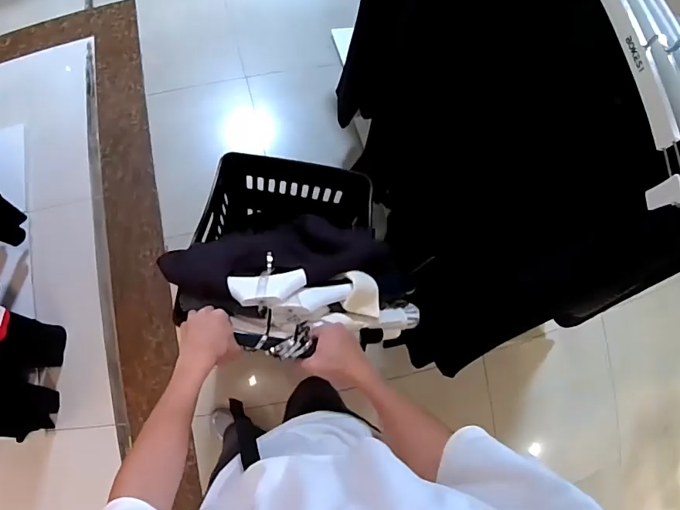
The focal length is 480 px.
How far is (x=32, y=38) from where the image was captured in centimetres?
156.5

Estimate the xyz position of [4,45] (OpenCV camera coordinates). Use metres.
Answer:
(-1.403, -0.947, 1.542)

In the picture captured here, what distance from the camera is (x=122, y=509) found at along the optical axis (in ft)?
1.14

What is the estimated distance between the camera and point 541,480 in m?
0.29

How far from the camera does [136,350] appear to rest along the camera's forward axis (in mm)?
1384

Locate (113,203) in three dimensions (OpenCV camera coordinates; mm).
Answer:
(-764, -179, 1480)

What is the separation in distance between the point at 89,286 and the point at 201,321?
965 mm

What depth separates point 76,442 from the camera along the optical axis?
1.24m

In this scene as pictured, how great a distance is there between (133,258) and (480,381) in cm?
125.0

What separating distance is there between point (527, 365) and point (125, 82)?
1.86 metres

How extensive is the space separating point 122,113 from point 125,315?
0.77 meters

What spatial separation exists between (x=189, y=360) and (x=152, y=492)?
19.6cm

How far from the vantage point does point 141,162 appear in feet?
5.04

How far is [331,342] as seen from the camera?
2.184 ft

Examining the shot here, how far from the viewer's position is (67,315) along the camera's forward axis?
52.92 inches

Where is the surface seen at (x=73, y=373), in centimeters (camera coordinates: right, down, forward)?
(-82.8, 39.0, 130.5)

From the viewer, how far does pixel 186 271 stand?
0.80 m

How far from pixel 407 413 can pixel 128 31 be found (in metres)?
1.83
